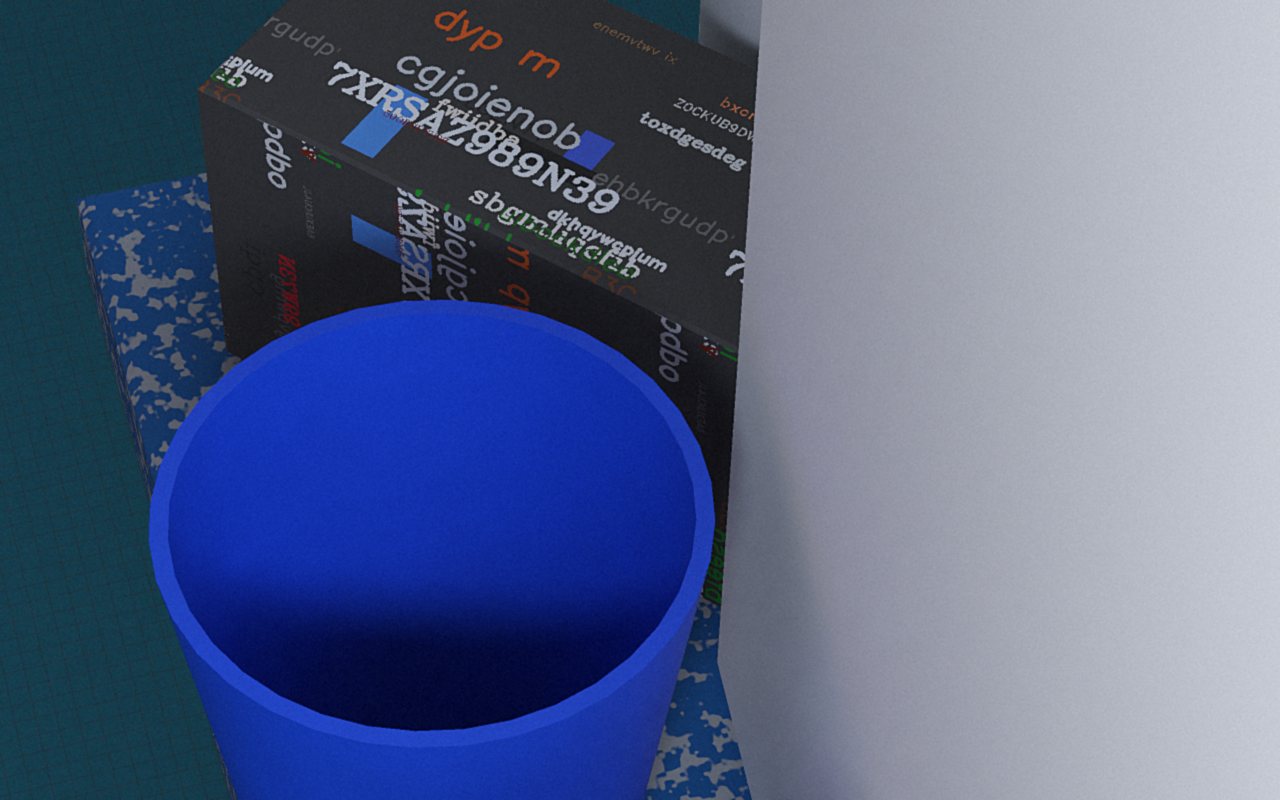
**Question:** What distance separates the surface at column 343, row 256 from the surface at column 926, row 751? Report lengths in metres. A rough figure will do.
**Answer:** about 0.22 meters

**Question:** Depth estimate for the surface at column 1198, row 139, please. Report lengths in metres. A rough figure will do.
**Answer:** about 0.32 meters

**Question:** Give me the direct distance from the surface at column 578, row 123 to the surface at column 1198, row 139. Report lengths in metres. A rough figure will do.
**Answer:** about 0.33 meters

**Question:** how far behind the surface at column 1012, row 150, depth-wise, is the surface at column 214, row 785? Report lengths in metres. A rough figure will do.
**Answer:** about 1.12 meters

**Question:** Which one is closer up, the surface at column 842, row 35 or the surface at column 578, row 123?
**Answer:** the surface at column 842, row 35

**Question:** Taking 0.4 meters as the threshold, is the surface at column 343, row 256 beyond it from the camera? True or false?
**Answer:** true

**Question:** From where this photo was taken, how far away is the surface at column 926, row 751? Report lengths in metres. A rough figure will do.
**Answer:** about 0.47 meters

